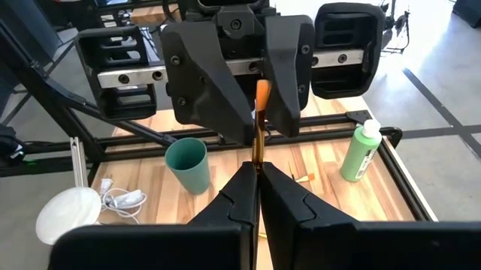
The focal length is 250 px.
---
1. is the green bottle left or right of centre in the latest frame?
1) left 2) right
2
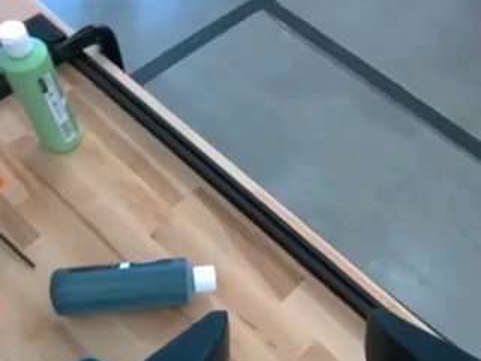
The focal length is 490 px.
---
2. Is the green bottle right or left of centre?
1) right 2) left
2
